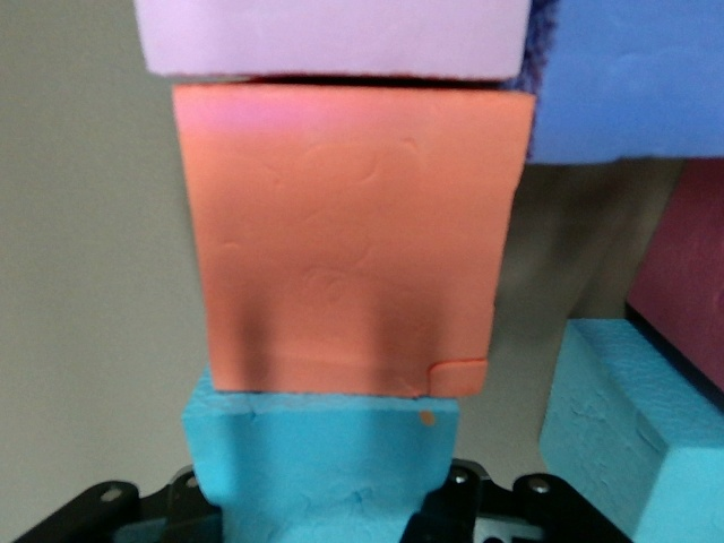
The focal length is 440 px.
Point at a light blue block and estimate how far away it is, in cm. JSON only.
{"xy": [329, 453], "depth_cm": 9.7}
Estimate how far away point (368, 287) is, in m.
0.081
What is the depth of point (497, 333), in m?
0.160
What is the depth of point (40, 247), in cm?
14.9
